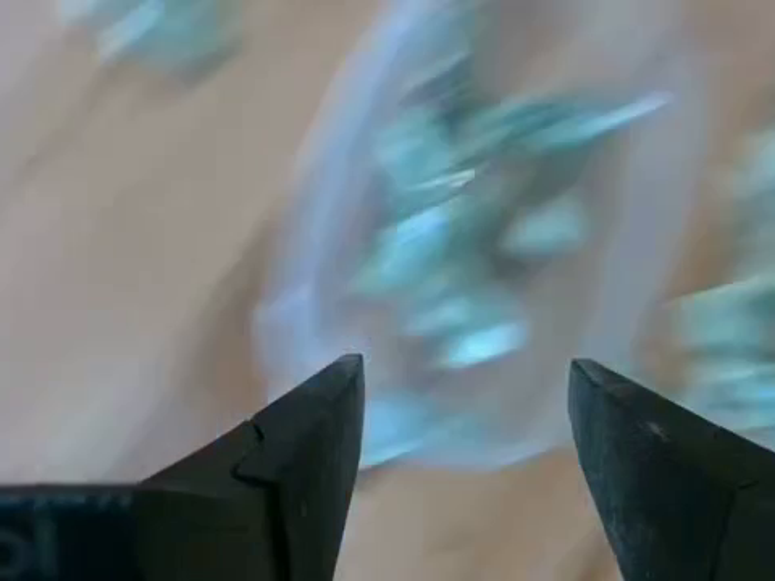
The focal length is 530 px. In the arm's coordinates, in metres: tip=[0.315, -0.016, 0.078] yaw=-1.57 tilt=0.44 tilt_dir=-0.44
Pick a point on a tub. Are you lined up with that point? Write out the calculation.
Tub: pixel (472, 242)
Spot straight below the gripper: (411, 358)
Gap right in the image ~ 0.022 m
Gap up in the image ~ 0.042 m
Image right, in the arm's axes = (cos(yaw), sin(yaw)) = (cos(-1.57), sin(-1.57)) = (0.001, -1.000)
Image up, in the arm's axes = (-sin(yaw), cos(yaw)) = (1.000, 0.001)
Move = gap right * image right + gap up * image up = 0.022 * (0.001, -1.000) + 0.042 * (1.000, 0.001) = (0.042, -0.022) m
Goal = tip + move = (0.315, -0.016) + (0.042, -0.022) = (0.357, -0.038) m
Length of the move = sqrt(0.042**2 + (-0.022)**2) = 0.047 m
Lined up (within 0.02 m)? 0.047 >= 0.02, so no
